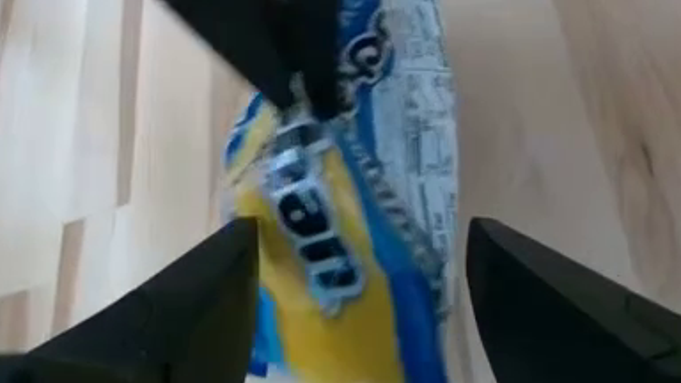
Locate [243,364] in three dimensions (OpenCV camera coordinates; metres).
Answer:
(-0.015, 0.027, 0.092)

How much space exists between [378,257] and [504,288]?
0.075ft

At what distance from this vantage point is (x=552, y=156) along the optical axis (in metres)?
0.161

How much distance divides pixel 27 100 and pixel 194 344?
11.55 inches

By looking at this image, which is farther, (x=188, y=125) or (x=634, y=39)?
(x=188, y=125)

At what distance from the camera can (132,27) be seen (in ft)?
0.901

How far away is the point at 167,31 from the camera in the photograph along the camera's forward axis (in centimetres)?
25.9

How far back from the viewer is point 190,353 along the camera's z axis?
0.065 meters

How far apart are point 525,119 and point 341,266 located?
0.090m

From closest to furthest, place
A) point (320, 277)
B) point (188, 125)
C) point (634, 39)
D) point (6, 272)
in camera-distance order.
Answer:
point (320, 277) < point (634, 39) < point (188, 125) < point (6, 272)

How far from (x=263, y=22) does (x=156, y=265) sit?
0.151 metres

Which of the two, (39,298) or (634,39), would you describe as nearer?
(634,39)

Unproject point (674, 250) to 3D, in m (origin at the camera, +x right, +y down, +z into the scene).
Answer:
(0.080, 0.014, 0.142)

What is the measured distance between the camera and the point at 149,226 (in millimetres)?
232

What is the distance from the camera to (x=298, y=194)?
0.105m

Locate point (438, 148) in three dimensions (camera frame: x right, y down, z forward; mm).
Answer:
(19, -9, 112)

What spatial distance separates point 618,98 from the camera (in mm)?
157

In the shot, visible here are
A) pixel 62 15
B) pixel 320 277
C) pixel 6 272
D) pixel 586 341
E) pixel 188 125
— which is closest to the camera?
pixel 586 341

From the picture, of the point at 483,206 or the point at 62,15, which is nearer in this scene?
the point at 483,206

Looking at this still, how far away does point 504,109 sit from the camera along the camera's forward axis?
6.77 inches

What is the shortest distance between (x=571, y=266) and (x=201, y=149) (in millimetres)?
172

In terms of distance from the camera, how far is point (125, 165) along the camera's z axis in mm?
249

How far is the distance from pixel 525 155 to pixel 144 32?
19.3 cm
